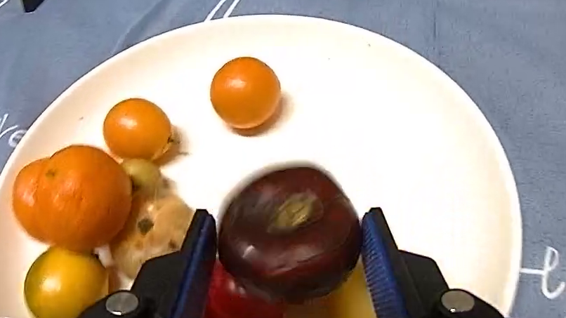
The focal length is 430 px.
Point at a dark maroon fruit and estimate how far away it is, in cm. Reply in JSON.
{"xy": [291, 228], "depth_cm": 10.9}
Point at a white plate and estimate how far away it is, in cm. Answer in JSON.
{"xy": [369, 111], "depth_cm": 23.3}
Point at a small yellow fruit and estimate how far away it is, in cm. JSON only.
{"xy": [64, 282], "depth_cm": 14.8}
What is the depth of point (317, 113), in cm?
24.0
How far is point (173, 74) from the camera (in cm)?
26.0
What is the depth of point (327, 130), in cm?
23.2
